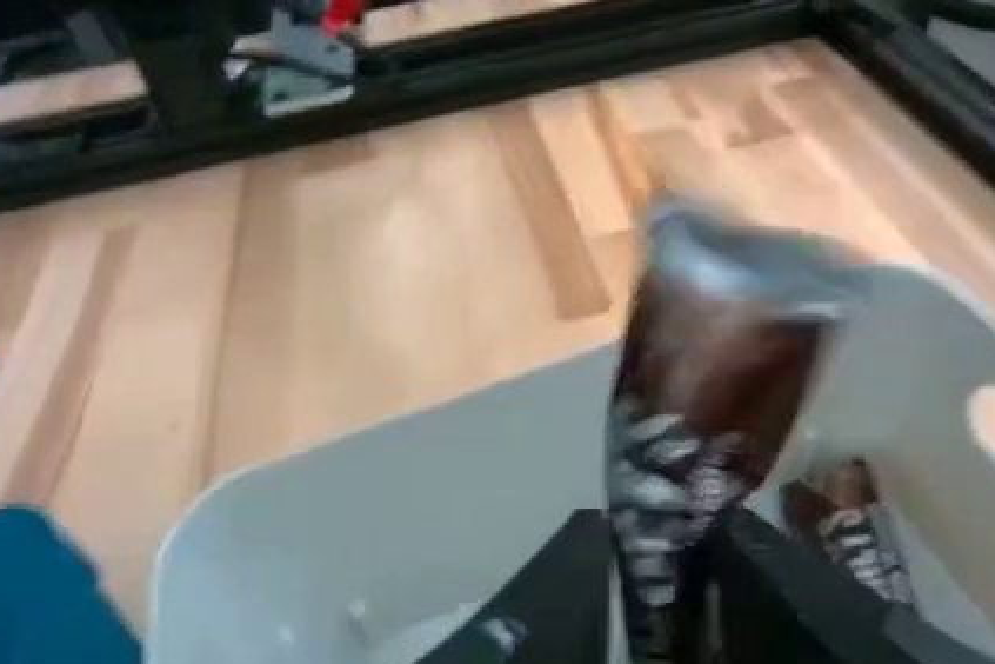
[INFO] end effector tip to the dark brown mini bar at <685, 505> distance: 0.017 m
